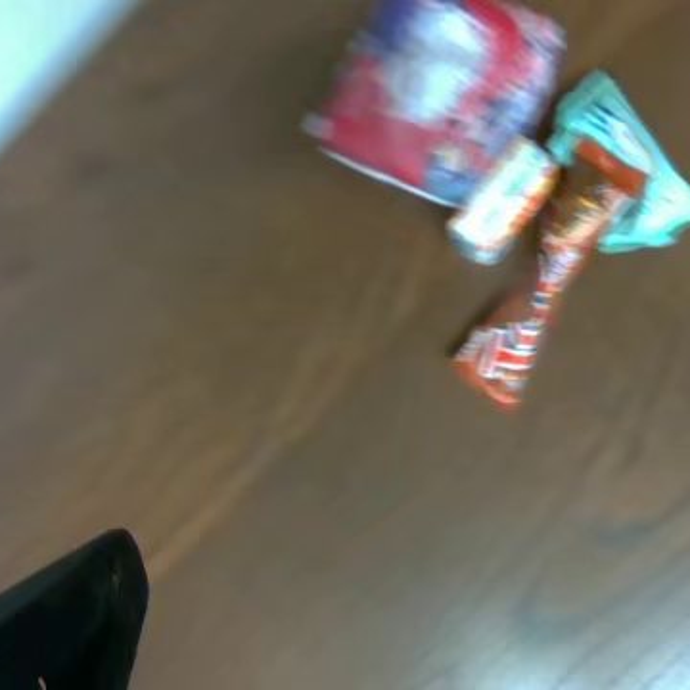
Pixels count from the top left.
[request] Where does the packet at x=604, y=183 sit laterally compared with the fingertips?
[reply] For the packet at x=604, y=183: 100 millimetres to the right.
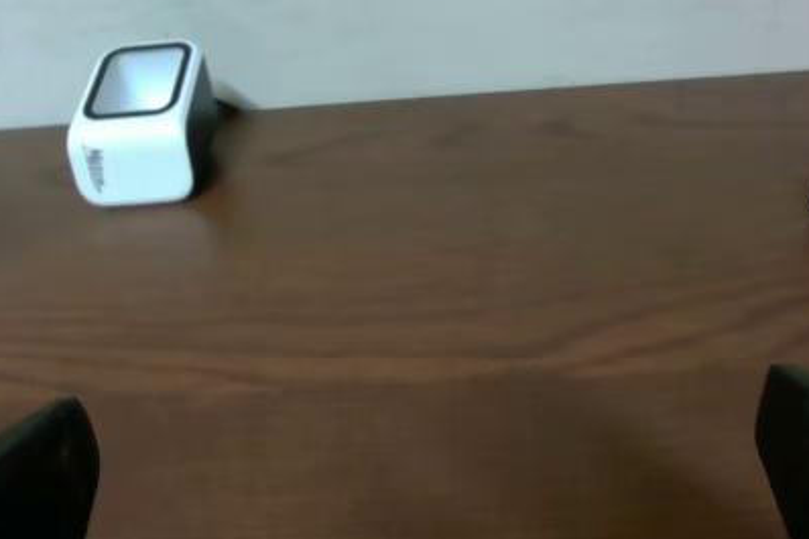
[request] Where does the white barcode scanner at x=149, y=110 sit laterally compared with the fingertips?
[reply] For the white barcode scanner at x=149, y=110: 189 millimetres to the left.
